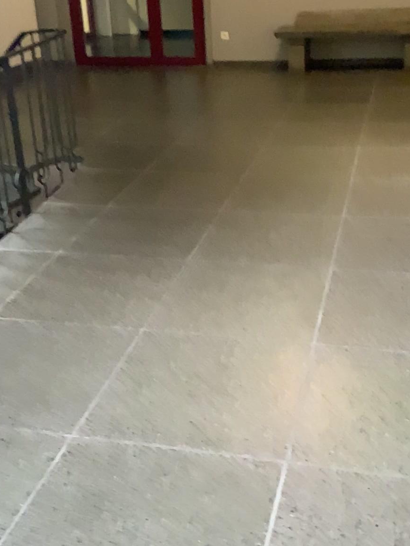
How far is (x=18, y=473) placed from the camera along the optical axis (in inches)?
90.3

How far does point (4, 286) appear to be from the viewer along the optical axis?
344 centimetres

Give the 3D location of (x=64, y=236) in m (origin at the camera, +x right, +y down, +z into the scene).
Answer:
(-0.73, -0.19, 3.92)

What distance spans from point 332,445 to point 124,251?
1726 mm

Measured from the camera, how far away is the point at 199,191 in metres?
4.43

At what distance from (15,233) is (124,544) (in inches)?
91.7

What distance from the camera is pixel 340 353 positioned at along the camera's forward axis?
279 centimetres

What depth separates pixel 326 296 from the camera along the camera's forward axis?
3185 millimetres

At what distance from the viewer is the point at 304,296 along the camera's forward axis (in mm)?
3199

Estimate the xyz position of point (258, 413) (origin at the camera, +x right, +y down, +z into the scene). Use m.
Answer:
(0.18, 0.45, 2.50)

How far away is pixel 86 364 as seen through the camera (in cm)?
283

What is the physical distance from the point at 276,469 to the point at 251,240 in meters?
1.69

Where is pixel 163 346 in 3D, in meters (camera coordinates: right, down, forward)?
(-0.16, 0.28, 2.91)

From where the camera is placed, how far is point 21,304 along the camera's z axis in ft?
10.8

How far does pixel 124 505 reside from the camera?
2149 millimetres
